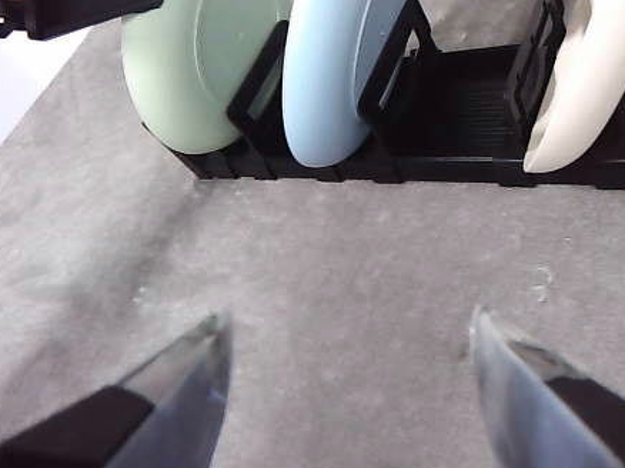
Query: How far left or right should I steer the arm to line up with the rack at column 458, row 119? In centimeters, please. A rough figure will do.
Result: 8 centimetres right
Query: I need the approach-axis distance from the fingertips to the rack at column 458, row 119. In centimeters, please. A rough figure will do.
Result: 34 centimetres
